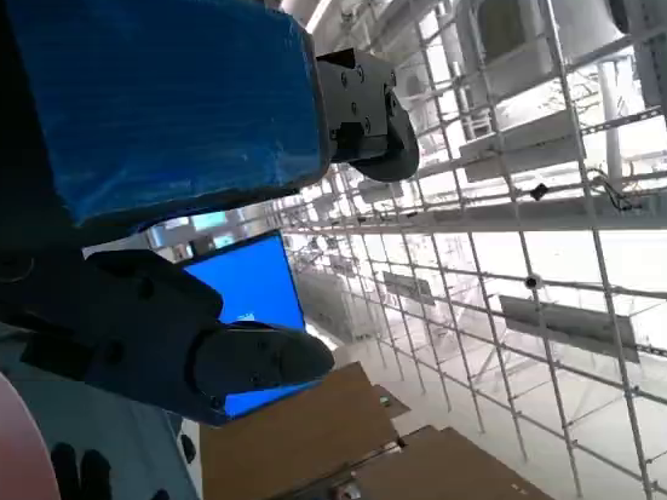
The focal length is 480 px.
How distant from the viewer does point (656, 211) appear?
7.771 ft

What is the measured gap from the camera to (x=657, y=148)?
2.345 m

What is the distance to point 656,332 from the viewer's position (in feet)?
9.269

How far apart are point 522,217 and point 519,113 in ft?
2.292

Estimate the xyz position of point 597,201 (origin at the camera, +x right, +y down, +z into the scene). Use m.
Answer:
(1.505, -0.276, 2.713)

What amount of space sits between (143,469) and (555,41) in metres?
2.851

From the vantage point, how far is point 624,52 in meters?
2.377

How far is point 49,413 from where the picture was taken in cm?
104.4

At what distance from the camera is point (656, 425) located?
2872 mm

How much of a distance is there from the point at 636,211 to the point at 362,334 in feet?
12.925

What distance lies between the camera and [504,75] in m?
3.152

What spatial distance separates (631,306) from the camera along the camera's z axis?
2.900m

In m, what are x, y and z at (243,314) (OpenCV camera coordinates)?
(-0.284, 0.204, 1.500)

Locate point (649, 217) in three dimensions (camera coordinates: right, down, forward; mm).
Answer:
(1609, -166, 2416)

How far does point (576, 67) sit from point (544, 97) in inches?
12.67

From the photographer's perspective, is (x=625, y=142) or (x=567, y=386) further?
(x=567, y=386)

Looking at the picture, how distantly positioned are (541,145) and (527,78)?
426 millimetres

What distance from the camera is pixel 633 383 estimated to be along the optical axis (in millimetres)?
3012

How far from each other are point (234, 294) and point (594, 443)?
9.859 feet
